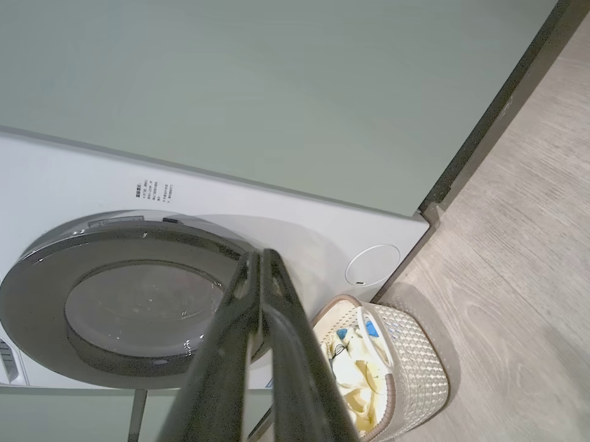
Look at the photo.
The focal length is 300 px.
**Which has the lower depth value, the basket at pixel (417, 368) or the door at pixel (37, 288)?**
The door, I think.

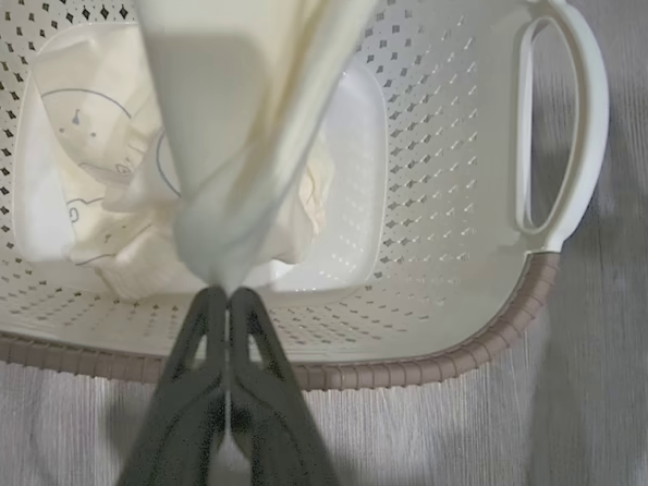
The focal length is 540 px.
**Which has the lower depth value, point (455, 449) or the basket at pixel (542, 276)?**
The basket at pixel (542, 276), I think.

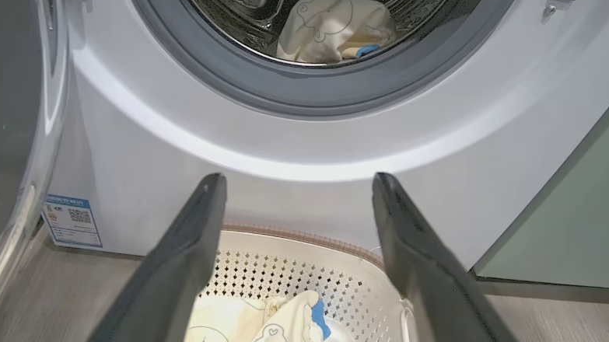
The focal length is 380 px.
**Which has the lower depth value, point (358, 247) or point (402, 39)?**
Point (402, 39), I think.

